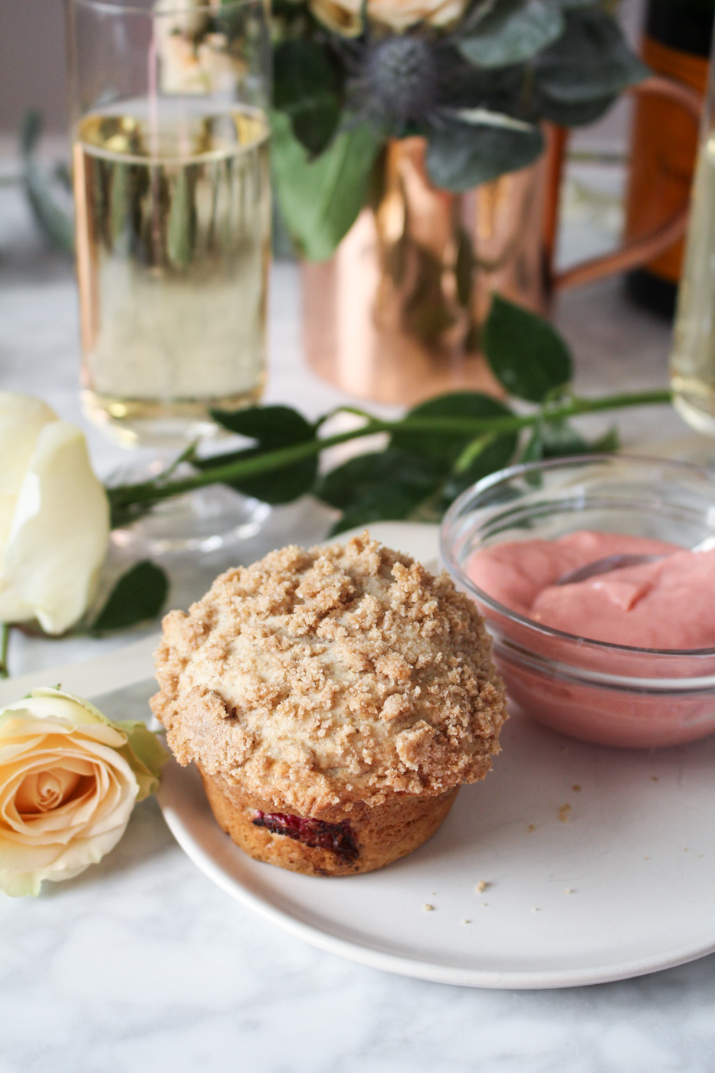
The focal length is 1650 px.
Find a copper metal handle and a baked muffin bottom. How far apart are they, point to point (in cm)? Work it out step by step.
Copper metal handle: pixel (655, 236), depth ≈ 55.8 cm
Baked muffin bottom: pixel (358, 828), depth ≈ 36.3 cm
Offset across the image ≈ 19.3 cm
Depth offset = 55.8 − 36.3 = 19.5 cm
Straight-line distance = √(offset across the image² + depth offset²) = √(19.3² + 19.5²) = 27.4 cm
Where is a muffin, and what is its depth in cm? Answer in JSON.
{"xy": [332, 704], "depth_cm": 35.8}
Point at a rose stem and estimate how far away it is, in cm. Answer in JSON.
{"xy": [368, 429], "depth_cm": 47.9}
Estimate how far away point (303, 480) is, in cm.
47.7
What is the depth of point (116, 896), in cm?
37.3
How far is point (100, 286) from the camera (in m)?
0.468
